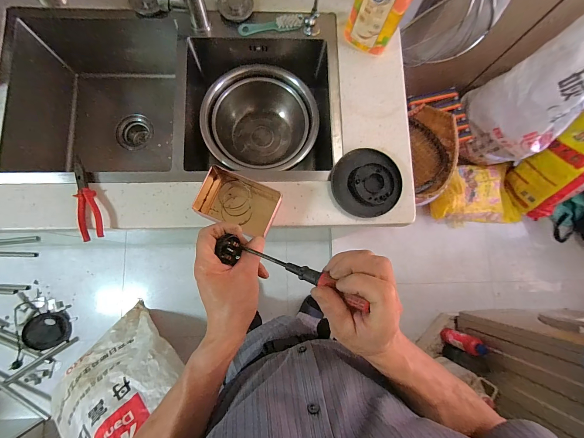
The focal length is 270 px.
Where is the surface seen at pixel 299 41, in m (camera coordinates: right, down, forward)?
(0.018, -0.438, 0.677)

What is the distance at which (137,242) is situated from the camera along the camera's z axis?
4.356 feet

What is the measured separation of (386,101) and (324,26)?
0.803ft

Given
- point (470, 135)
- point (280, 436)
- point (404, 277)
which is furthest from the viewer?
point (404, 277)

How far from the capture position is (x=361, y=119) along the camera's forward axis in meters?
0.634

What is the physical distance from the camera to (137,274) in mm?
1330

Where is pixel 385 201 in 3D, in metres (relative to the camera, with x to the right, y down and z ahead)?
(0.203, -0.038, 0.600)

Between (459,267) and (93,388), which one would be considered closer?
(93,388)

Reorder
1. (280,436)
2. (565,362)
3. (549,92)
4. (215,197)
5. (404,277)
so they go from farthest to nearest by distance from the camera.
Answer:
(404,277) > (549,92) > (565,362) > (215,197) > (280,436)

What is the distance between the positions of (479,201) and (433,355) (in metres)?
0.733

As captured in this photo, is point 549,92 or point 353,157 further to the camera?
point 549,92

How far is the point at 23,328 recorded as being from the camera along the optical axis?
1.185 metres

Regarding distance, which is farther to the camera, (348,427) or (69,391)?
(69,391)

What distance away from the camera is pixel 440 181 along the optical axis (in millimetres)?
937

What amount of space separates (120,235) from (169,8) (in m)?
1.081

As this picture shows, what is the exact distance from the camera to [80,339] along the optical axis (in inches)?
48.72

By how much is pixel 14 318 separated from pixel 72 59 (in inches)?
48.78

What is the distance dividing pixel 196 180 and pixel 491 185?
130.0cm

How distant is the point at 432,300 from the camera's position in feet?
4.470

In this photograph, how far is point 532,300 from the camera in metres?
1.335

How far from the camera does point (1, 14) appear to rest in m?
0.641

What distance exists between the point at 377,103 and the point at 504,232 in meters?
1.372

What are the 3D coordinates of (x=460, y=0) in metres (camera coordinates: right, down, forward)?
(0.370, -0.481, 0.618)
